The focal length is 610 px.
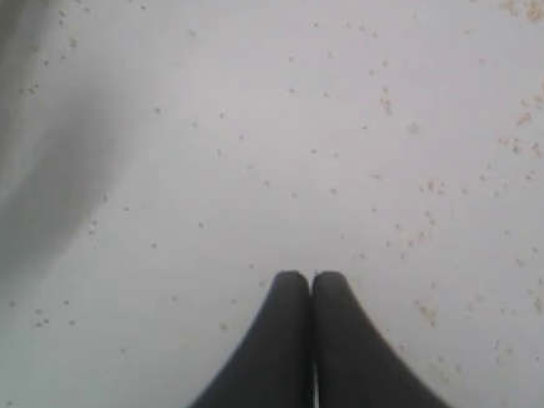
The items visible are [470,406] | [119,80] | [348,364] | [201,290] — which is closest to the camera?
[348,364]

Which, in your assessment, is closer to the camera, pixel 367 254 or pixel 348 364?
pixel 348 364

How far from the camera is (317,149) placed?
0.254 m

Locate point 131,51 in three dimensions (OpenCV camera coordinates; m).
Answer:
(-0.062, -0.067, 0.274)

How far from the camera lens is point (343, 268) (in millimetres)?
243

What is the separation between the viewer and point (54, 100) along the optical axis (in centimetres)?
27.4

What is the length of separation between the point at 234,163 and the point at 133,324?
0.076 metres

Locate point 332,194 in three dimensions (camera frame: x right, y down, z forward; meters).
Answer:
(0.024, -0.004, 0.249)

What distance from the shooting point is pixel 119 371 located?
245mm

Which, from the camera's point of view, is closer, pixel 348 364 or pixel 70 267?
pixel 348 364

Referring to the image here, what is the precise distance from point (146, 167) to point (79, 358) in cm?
8.0

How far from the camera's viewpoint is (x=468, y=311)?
23.4 centimetres

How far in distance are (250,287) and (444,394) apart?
0.083m

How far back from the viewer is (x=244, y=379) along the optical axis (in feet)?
0.279

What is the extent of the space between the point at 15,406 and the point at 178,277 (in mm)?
78

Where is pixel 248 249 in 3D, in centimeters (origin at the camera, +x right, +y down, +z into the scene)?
(-1.0, 1.8, 24.9)

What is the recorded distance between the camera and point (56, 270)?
257 mm

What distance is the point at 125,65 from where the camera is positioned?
273 millimetres

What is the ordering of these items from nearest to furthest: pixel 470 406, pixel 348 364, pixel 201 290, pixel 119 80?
pixel 348 364, pixel 470 406, pixel 201 290, pixel 119 80

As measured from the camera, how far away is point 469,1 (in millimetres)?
260

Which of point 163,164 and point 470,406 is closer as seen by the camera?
point 470,406

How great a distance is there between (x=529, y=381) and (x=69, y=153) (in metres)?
0.205

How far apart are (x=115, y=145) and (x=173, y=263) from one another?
57 millimetres
